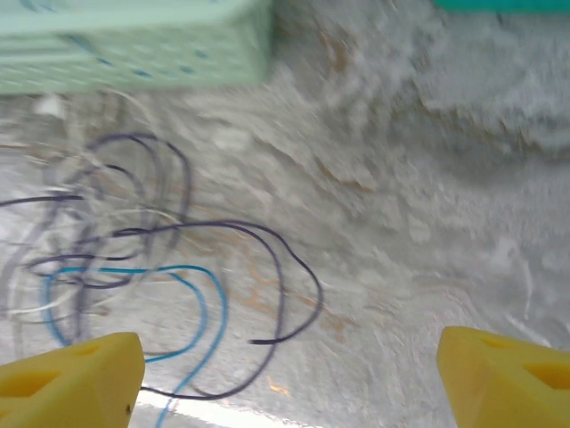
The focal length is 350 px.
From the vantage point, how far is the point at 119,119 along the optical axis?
0.755ft

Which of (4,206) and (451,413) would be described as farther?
(4,206)

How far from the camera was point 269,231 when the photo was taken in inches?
8.16

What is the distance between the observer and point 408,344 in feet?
0.620

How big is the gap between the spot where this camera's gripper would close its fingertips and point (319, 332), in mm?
109

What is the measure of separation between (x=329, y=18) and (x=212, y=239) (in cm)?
15.9

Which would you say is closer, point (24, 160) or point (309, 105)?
point (309, 105)

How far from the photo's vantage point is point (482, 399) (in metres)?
0.075

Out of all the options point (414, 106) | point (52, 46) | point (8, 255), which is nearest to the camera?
point (52, 46)

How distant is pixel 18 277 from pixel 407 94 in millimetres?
272

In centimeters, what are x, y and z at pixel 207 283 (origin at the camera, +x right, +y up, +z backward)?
(-4.7, -4.1, -20.8)

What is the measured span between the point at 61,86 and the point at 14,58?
0.039 meters

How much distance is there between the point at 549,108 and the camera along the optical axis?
197 millimetres

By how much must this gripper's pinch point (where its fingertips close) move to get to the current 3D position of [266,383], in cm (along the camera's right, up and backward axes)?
(-1.2, -6.0, -10.2)

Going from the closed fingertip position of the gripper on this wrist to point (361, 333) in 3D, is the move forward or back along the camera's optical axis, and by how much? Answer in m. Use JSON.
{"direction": "forward", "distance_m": 0.100}

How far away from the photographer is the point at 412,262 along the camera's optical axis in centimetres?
19.5

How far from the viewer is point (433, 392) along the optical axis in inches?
7.25

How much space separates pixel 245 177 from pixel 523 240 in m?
0.161

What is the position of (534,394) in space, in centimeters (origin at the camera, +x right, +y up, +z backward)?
(4.3, -3.1, -6.0)

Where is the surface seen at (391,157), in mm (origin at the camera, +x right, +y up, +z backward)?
(62, 34, -204)

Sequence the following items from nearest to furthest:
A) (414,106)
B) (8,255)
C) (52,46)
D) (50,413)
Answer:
1. (50,413)
2. (52,46)
3. (414,106)
4. (8,255)

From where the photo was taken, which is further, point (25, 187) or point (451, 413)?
point (25, 187)

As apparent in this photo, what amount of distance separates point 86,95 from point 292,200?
160 mm

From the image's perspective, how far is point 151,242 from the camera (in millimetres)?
215

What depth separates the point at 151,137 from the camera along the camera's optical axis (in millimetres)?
225

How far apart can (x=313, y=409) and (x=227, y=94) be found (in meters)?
0.195

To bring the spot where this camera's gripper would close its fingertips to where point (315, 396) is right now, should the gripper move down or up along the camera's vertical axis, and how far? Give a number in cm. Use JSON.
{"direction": "down", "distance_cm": 6.5}
